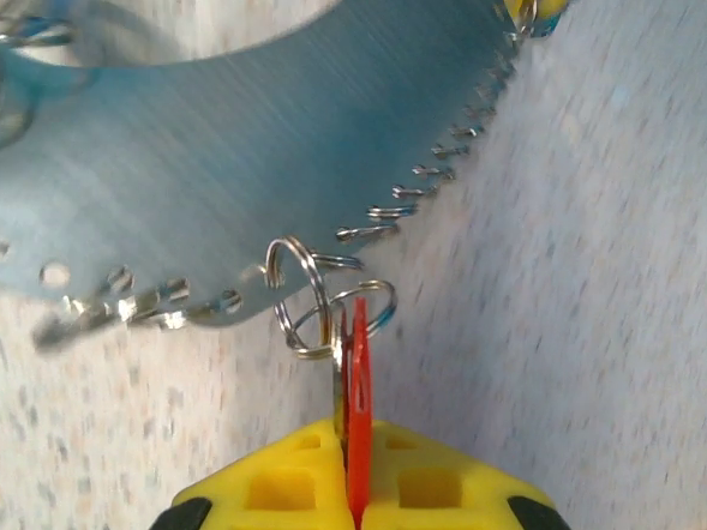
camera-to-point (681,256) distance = 22.5 cm
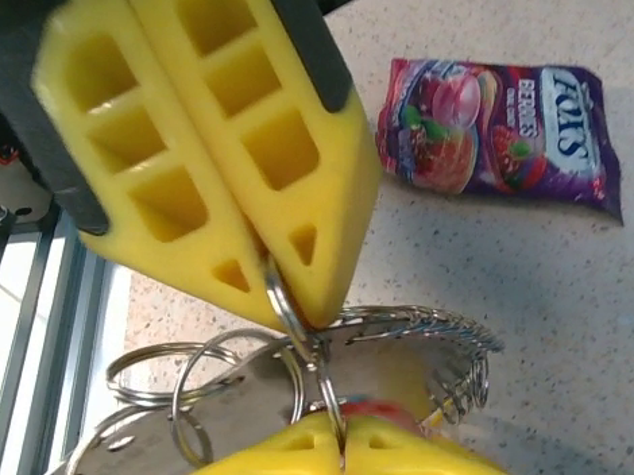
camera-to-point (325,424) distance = 8.6 cm
